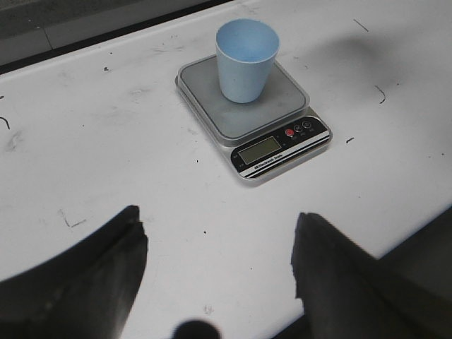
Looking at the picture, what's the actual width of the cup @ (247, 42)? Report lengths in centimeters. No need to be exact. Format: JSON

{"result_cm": 7}

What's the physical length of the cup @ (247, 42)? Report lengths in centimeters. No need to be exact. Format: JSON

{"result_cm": 10}

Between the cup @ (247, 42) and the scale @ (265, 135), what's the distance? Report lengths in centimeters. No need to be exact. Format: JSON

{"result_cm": 12}

